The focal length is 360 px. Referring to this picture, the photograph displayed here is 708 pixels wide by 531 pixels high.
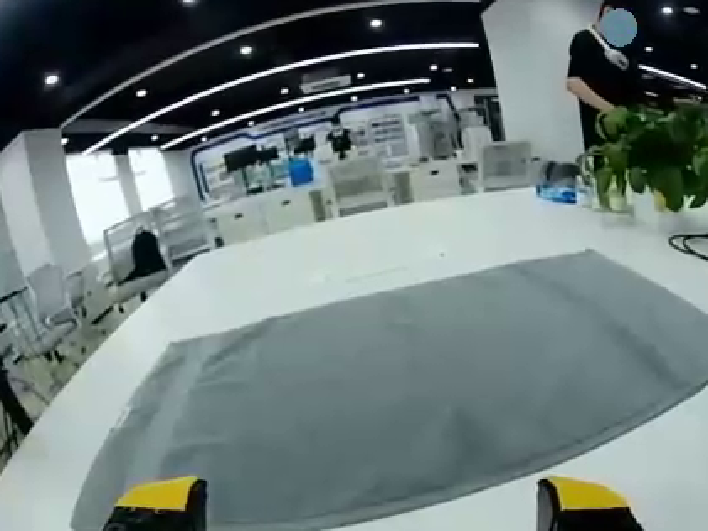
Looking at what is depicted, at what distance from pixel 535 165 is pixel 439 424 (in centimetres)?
301.5

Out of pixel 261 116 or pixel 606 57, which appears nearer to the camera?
pixel 606 57

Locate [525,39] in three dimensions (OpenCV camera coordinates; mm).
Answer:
(1694, -2500, 2908)

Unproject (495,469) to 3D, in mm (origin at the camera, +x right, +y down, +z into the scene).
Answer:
(93, 134, 195)

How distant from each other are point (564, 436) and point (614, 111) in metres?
0.830

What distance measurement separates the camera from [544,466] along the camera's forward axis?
185mm

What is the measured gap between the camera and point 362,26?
4.180 m

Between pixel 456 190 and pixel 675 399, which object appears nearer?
pixel 675 399

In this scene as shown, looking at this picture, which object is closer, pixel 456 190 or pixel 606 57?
pixel 606 57

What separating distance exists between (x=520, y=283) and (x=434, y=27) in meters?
5.418

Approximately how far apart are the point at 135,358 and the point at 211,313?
16.2 centimetres

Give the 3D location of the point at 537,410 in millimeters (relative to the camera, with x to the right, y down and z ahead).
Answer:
(143, 110, 235)

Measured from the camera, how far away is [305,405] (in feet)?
1.006

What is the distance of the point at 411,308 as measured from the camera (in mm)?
452

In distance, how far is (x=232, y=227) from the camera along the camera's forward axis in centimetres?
283.6

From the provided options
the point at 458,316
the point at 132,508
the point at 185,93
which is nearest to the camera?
the point at 132,508

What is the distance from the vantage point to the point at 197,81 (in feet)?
14.962

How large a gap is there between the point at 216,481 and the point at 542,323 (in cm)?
36.1

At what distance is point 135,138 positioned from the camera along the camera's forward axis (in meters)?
5.512

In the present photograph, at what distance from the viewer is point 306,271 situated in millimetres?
698

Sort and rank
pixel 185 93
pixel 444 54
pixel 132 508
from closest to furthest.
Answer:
pixel 132 508
pixel 185 93
pixel 444 54

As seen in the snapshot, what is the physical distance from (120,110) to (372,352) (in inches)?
234.00

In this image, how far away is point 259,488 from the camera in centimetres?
22.1
